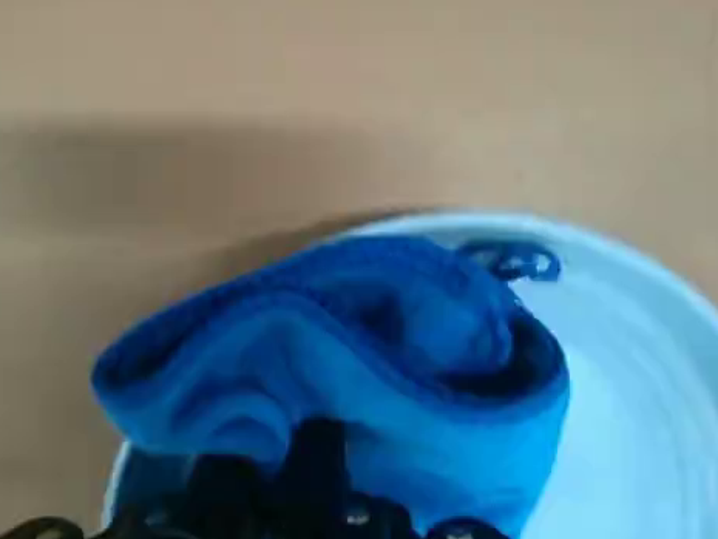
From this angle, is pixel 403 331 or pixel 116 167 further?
pixel 116 167

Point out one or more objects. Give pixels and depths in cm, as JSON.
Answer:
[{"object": "blue cloth", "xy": [340, 348], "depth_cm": 13.6}, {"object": "plastic plate", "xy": [680, 411], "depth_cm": 18.3}]

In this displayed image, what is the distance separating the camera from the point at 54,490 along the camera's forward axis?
0.18 metres

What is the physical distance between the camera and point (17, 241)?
16.9 centimetres

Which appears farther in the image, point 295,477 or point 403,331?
point 403,331

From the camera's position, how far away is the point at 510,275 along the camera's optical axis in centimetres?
16.9

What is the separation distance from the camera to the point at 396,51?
17.2 centimetres

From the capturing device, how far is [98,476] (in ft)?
0.59

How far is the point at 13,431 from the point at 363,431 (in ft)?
0.38

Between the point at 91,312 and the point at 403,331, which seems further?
the point at 91,312

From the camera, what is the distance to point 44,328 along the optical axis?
0.17 meters

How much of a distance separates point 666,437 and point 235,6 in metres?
0.18

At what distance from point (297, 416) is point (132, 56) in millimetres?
111

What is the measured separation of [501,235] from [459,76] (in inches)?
1.94

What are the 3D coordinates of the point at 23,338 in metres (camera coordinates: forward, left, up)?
(0.173, 0.101, -0.021)

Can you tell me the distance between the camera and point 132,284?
174mm

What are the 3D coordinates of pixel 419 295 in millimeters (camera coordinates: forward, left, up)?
(147, -14, -6)

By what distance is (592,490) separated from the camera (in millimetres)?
191
